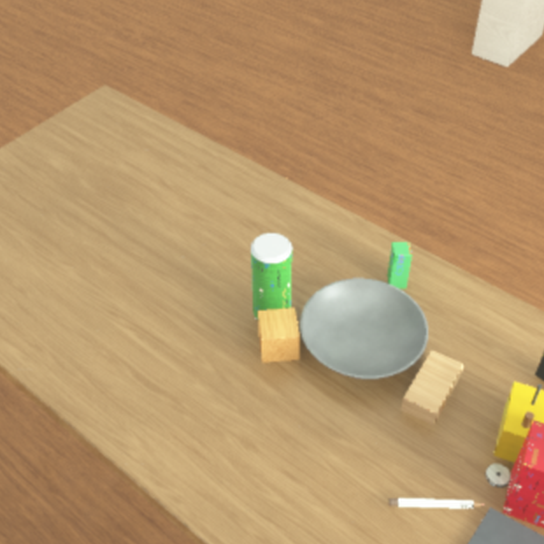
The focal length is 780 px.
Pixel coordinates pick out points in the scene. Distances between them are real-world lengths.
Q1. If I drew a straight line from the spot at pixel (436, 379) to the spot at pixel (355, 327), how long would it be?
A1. Approximately 0.138 m.

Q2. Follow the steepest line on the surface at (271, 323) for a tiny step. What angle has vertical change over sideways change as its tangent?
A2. Approximately 1 degree.

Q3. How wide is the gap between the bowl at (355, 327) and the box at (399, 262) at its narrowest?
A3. Approximately 0.022 m.

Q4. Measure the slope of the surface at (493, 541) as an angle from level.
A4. Approximately 9 degrees.

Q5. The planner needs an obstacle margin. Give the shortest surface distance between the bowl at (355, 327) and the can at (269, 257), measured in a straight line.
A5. Approximately 0.021 m.

